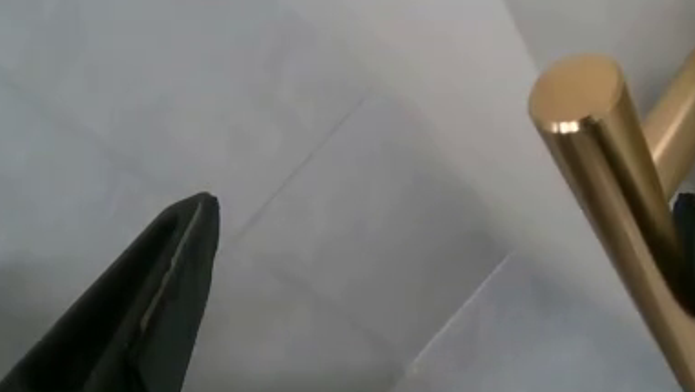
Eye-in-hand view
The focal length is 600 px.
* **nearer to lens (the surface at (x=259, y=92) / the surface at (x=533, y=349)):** The surface at (x=259, y=92)
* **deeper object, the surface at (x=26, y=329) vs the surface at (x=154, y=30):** The surface at (x=26, y=329)
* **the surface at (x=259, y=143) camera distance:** 23.4 inches
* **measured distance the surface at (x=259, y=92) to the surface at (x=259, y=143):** 2.0 inches
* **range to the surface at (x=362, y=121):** 24.9 inches
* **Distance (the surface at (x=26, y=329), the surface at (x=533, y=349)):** 23.4 inches
